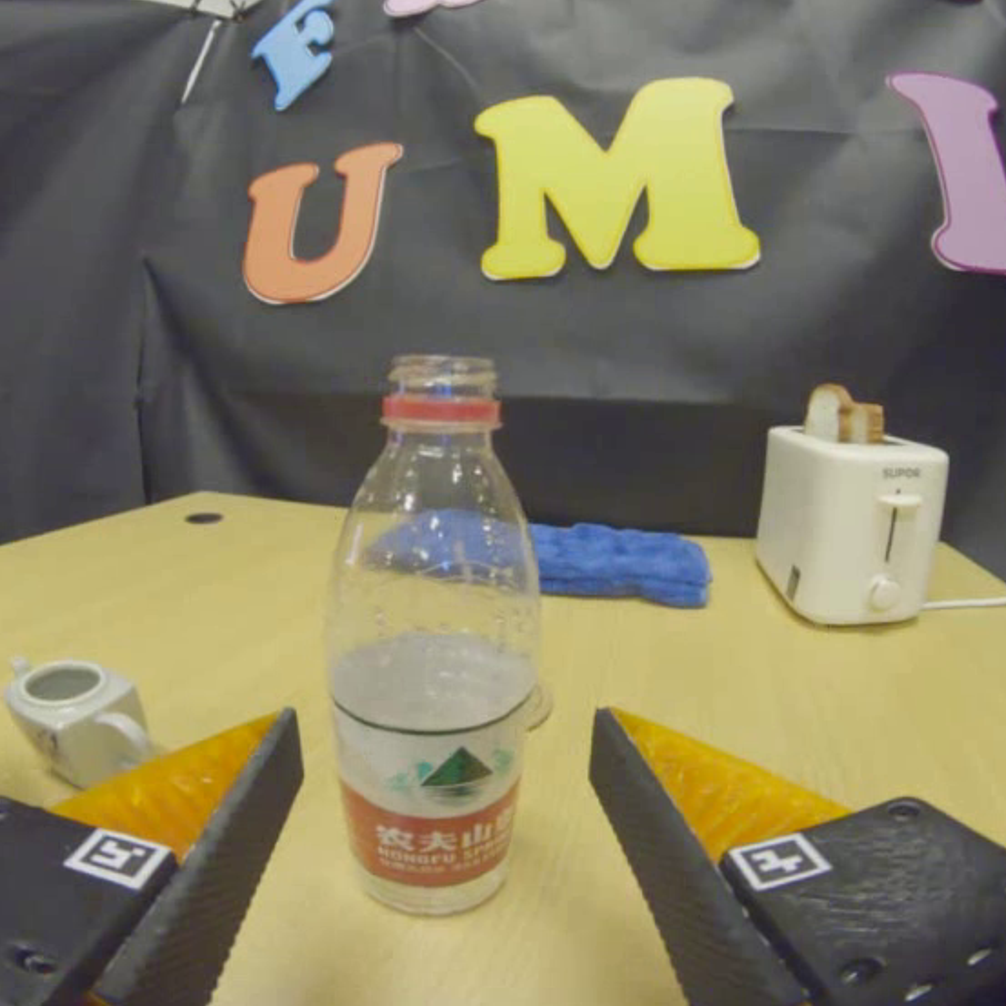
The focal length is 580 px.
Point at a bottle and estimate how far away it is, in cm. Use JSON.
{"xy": [430, 633], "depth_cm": 13.5}
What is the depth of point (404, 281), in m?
0.79
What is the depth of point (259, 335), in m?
0.93
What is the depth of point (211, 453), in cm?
103.3
